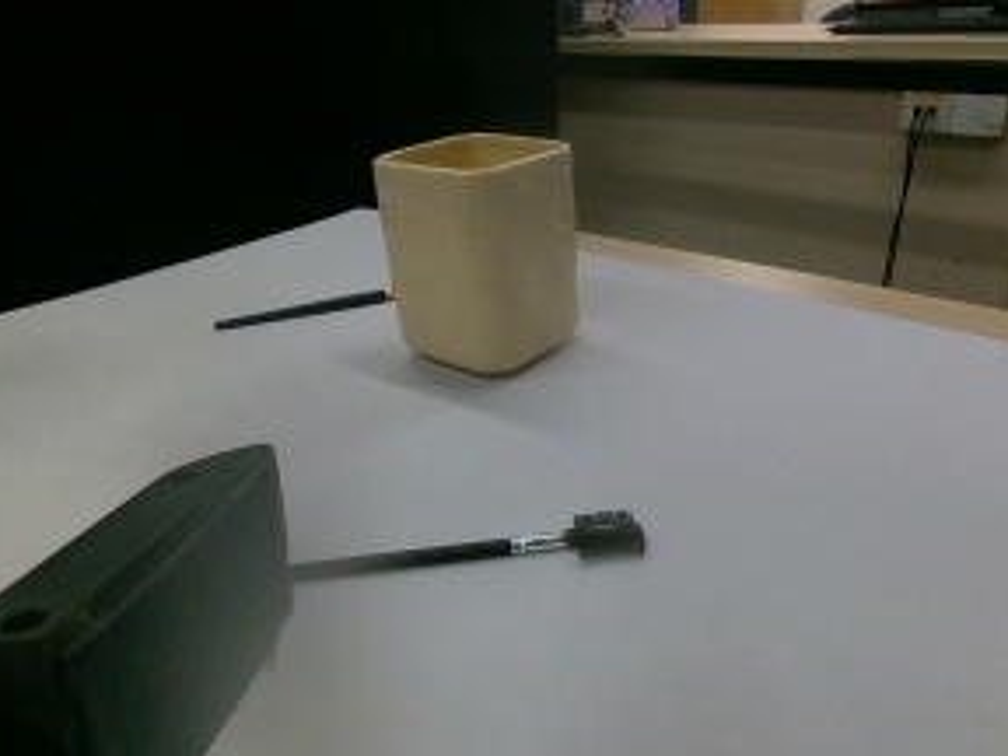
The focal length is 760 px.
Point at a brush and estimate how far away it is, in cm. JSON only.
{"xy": [607, 533], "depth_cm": 28.6}
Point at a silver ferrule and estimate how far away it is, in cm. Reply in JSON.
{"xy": [533, 544], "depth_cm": 28.7}
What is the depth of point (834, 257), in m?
1.537
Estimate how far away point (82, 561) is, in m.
0.063
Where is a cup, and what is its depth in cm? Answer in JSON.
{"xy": [477, 208], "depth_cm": 35.8}
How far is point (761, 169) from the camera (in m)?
1.549
